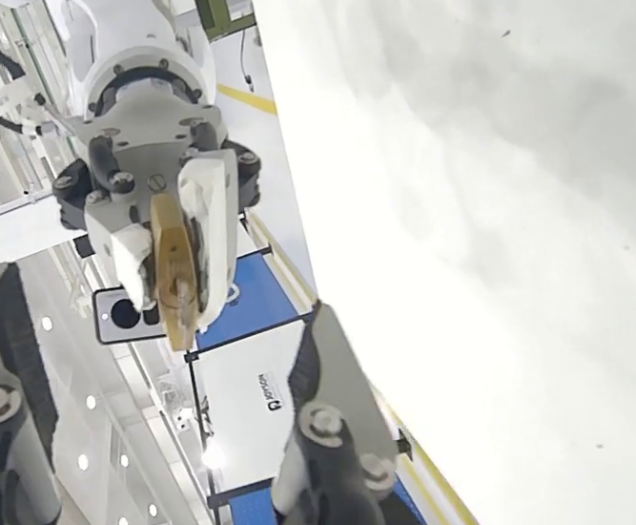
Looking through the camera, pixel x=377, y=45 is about 37.5 cm away.
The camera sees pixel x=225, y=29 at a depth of 164.4 cm.
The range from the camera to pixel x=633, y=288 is 23.4 cm.
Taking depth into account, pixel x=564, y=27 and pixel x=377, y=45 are 17.3 cm apart.
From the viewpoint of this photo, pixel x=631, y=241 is 22.7 cm away.
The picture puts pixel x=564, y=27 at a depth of 22.5 cm.
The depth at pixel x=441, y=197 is 36.0 cm.
